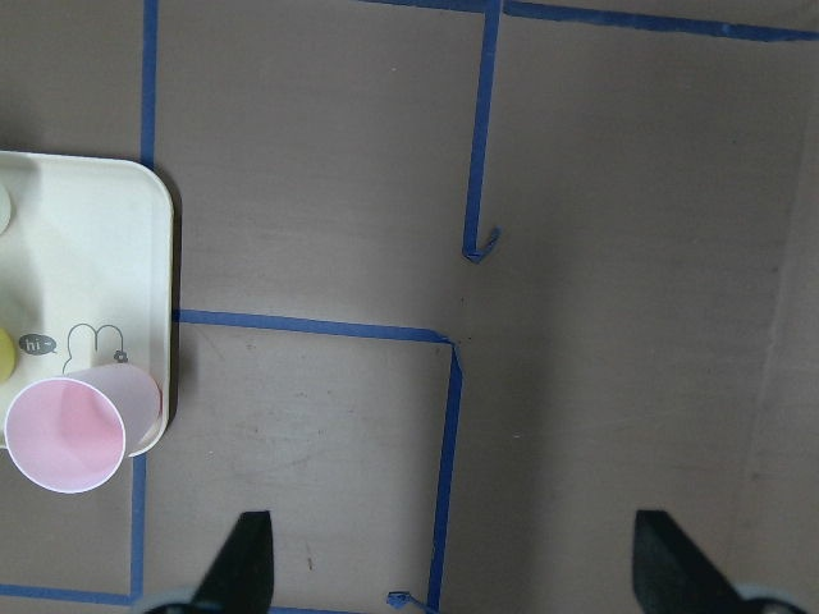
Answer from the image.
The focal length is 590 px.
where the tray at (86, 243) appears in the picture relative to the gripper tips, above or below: above
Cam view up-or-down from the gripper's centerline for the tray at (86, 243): up
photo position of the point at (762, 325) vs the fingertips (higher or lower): higher
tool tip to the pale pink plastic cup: 0.375 meters
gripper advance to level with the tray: 0.287 meters
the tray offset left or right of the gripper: 0.256 meters to the left
